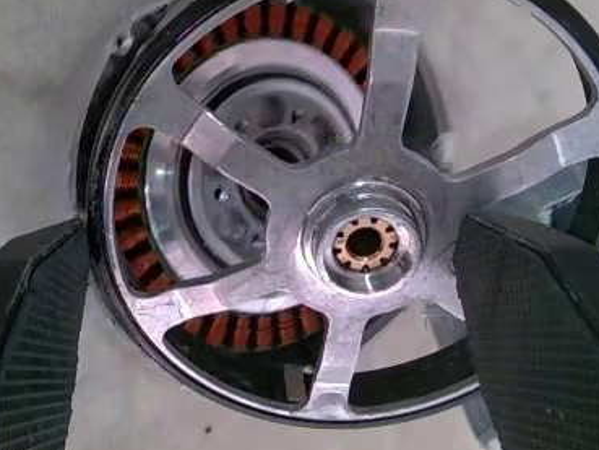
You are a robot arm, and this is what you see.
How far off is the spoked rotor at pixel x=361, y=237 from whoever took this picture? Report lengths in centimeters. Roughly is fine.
Depth: 10 cm.

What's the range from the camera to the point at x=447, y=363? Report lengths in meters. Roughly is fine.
The depth is 0.12 m.

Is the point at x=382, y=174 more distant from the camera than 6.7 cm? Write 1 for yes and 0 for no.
1

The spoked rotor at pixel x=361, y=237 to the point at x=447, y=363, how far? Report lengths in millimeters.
About 36 mm, straight-line.

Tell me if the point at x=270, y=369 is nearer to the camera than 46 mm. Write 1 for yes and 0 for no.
0

